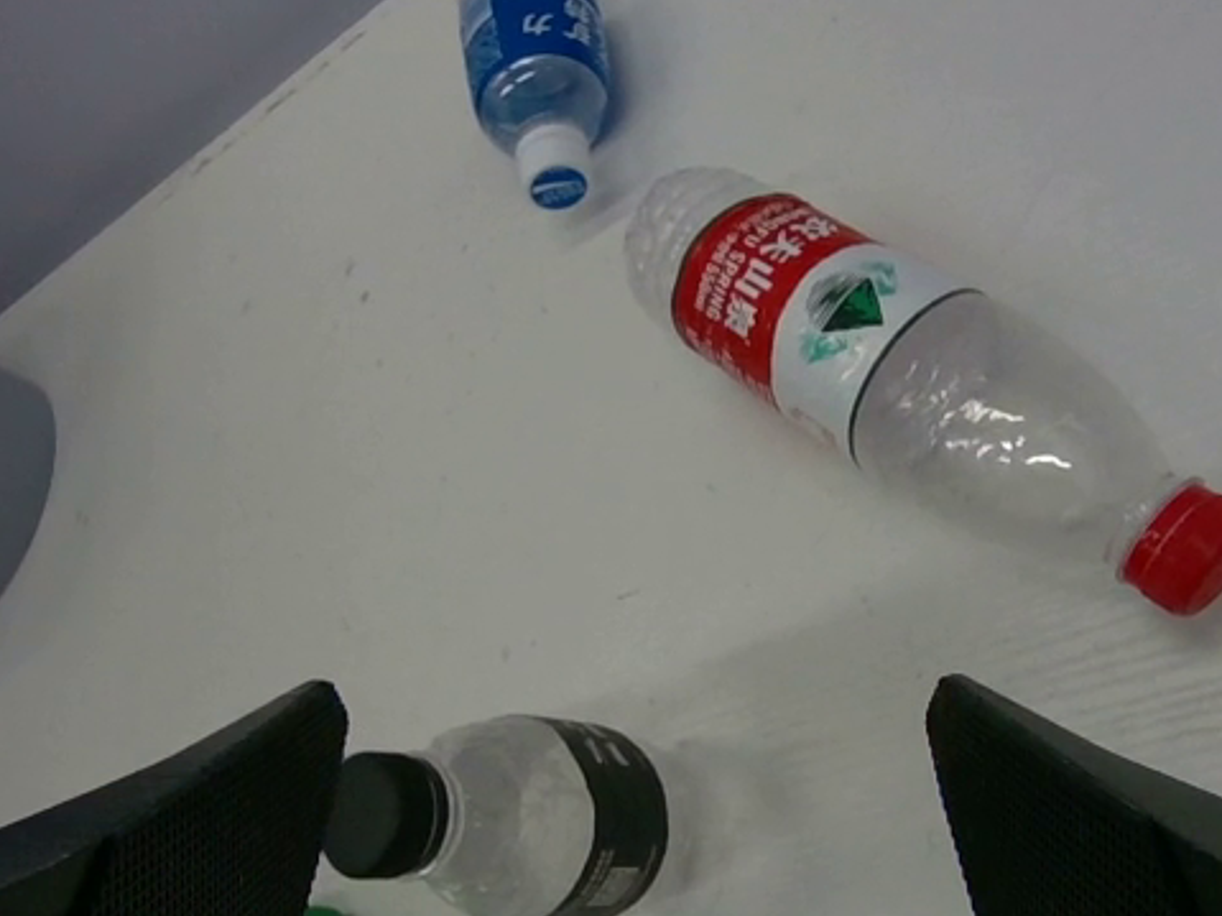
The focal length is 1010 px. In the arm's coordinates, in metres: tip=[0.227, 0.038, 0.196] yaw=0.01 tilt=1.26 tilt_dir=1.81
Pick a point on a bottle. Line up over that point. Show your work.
Bottle: at (940, 391)
Spot straight below the gripper: (998, 781)
Error right in the image ≈ 0.010 m, ignoring height (the point only appears left of the landing spot because of the viewpoint)
Error up in the image ≈ 0.103 m
Image right, in the arm's axes = (cos(yaw), sin(yaw)) = (cos(0.01), sin(0.01)) = (1.000, 0.010)
Image up, in the arm's axes = (-sin(yaw), cos(yaw)) = (-0.010, 1.000)
Move = error right · image right + error up · image up = 0.010 · (1.000, 0.010) + 0.103 · (-0.010, 1.000) = (0.009, 0.103) m
Goal = tip + move = (0.227, 0.038) + (0.009, 0.103) = (0.236, 0.141) m
Length of the move = √(0.009² + 0.103²) = 0.103 m
Lined up before the move (within 0.02 m)? 0.103 ≥ 0.02, so no
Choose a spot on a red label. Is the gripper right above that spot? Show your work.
Red label: at (746, 264)
Spot straight below the gripper: (998, 781)
Error right in the image ≈ -0.045 m
Error up in the image ≈ 0.159 m
Image right, in the arm's axes = (cos(yaw), sin(yaw)) = (cos(0.01), sin(0.01)) = (1.000, 0.010)
Image up, in the arm's axes = (-sin(yaw), cos(yaw)) = (-0.010, 1.000)
Move = error right · image right + error up · image up = -0.045 · (1.000, 0.010) + 0.159 · (-0.010, 1.000) = (-0.047, 0.159) m
Goal = tip + move = (0.227, 0.038) + (-0.047, 0.159) = (0.180, 0.197) m
Length of the move = √((-0.047)² + 0.159²) = 0.166 m
Lined up (within 0.02 m)? 0.166 ≥ 0.02, so no
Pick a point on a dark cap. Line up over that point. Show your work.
Dark cap: at (389, 817)
Spot straight below the gripper: (998, 781)
Error right in the image ≈ -0.110 m
Error up in the image ≈ -0.014 m
Image right, in the arm's axes = (cos(yaw), sin(yaw)) = (cos(0.01), sin(0.01)) = (1.000, 0.010)
Image up, in the arm's axes = (-sin(yaw), cos(yaw)) = (-0.010, 1.000)
Move = error right · image right + error up · image up = -0.110 · (1.000, 0.010) + (-0.014) · (-0.010, 1.000) = (-0.110, -0.015) m
Goal = tip + move = (0.227, 0.038) + (-0.110, -0.015) = (0.117, 0.023) m
Length of the move = √((-0.110)² + (-0.015)²) = 0.111 m
Lined up before the move (within 0.02 m)? 0.111 ≥ 0.02, so no
